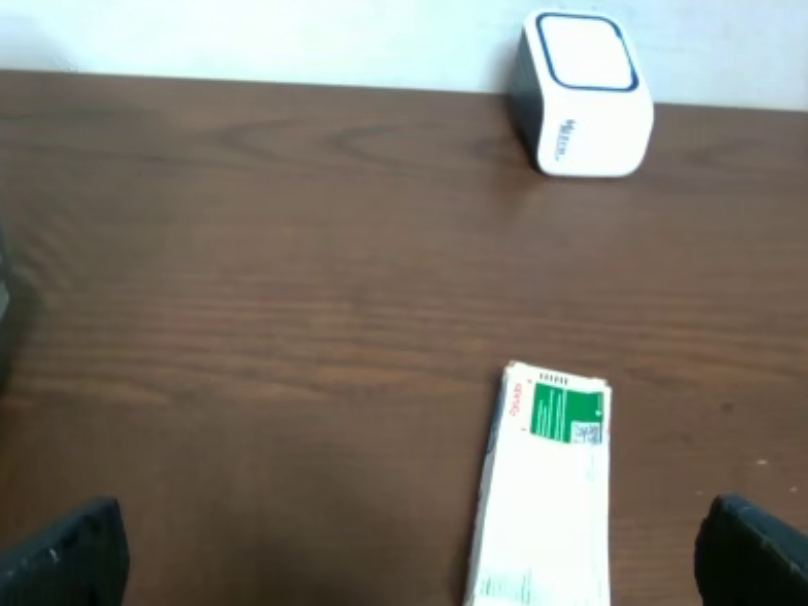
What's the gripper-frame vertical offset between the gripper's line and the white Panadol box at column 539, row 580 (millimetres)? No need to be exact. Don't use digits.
One hundred thirty-eight millimetres down.
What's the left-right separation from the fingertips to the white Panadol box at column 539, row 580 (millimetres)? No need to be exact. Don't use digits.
Forty-nine millimetres to the right.
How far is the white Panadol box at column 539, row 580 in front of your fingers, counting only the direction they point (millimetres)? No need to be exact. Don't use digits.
One hundred ten millimetres.
